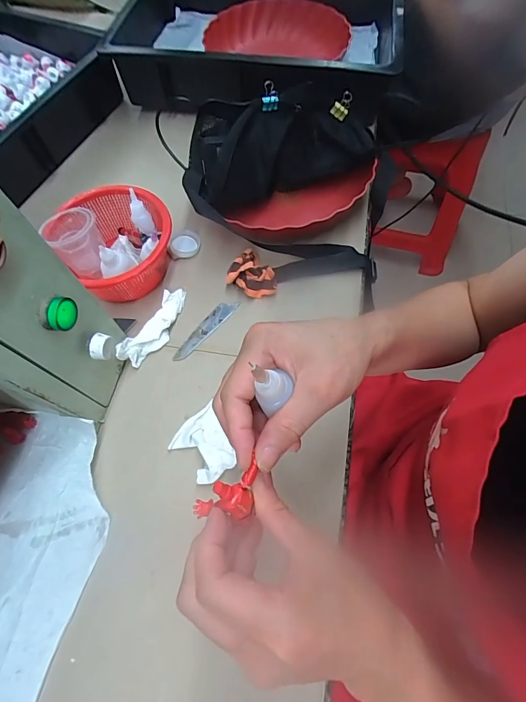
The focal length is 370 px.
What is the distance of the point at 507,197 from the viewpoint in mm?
1150

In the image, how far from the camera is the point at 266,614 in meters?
0.17

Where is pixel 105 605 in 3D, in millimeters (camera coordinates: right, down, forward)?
(-145, 233, 342)

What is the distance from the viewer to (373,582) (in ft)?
0.67

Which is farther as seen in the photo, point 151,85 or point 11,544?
point 151,85

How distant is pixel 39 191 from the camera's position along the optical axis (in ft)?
1.95

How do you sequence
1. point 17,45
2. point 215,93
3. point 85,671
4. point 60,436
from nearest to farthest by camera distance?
point 85,671, point 60,436, point 215,93, point 17,45

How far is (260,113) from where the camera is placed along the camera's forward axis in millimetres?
462

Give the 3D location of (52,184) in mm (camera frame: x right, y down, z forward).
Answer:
(-339, -268, 599)

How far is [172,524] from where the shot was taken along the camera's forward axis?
375 millimetres

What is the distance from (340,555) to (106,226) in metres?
0.48

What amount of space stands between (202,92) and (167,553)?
64.7 centimetres

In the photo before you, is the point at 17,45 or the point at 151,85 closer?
the point at 151,85

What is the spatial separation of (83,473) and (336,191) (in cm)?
47.0

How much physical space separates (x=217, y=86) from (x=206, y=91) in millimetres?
21

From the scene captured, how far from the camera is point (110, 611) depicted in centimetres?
33.9

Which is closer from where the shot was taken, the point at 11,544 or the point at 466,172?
the point at 11,544

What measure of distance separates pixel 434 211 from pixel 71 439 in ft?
3.81

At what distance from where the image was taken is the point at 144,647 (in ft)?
1.07

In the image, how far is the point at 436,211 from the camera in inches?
44.86

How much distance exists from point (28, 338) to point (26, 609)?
24.3cm

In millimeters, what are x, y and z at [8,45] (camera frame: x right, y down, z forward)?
(-460, -552, 673)

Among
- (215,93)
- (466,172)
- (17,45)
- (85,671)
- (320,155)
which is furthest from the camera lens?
(466,172)
